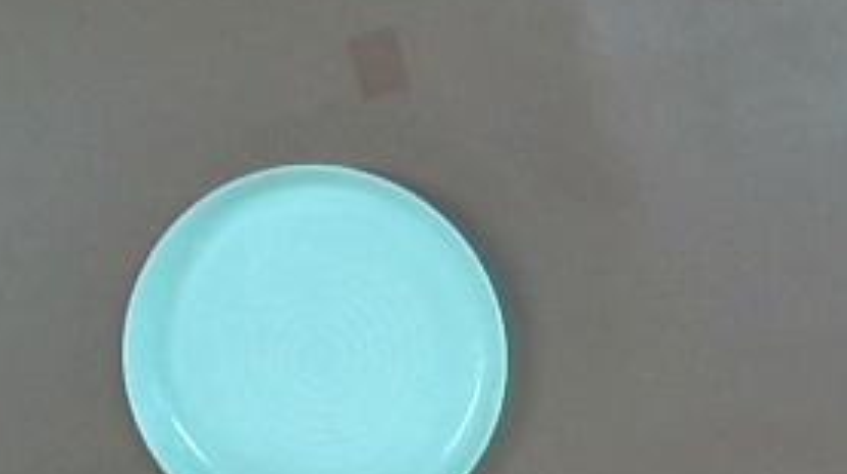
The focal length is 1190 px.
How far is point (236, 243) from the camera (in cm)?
57.4
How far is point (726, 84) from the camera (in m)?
0.56
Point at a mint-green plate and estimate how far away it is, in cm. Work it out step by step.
Pixel: (316, 350)
Edge pixels: (123, 356), (506, 356)
Size in the image = 506 - 123 = 383 px
Physical size: about 18.6 cm
Depth = focal length * physical size / size in the image = 1190 * 18.6 / 383 = 57.8 cm
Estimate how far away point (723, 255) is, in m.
0.57
